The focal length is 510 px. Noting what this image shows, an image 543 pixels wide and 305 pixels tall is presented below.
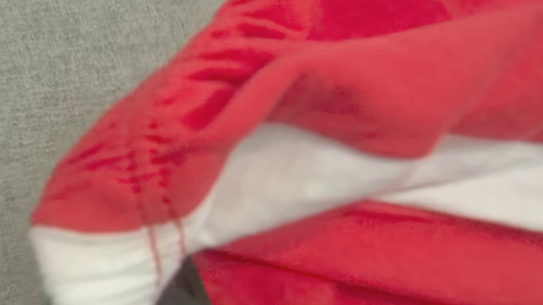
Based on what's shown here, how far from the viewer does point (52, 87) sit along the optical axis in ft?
0.477

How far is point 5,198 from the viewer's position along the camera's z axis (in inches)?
5.05

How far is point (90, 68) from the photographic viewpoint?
0.153m

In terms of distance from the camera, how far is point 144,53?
163 millimetres

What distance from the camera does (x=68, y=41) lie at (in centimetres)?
15.3

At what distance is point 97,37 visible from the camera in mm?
158

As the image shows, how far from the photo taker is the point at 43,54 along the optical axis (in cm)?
14.8

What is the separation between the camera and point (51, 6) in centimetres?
15.5
